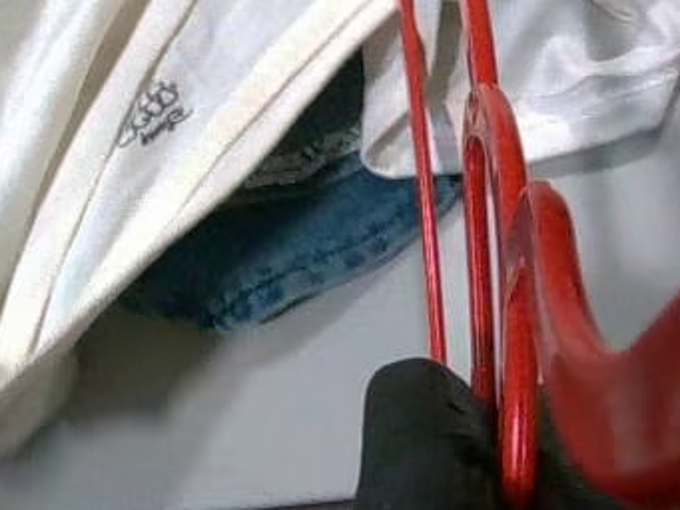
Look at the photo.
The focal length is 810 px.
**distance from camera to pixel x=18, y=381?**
Approx. 203 mm

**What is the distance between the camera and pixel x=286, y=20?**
Approx. 206 mm

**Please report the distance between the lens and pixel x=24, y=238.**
Approx. 225 mm

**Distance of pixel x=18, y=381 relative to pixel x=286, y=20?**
Approx. 110 mm

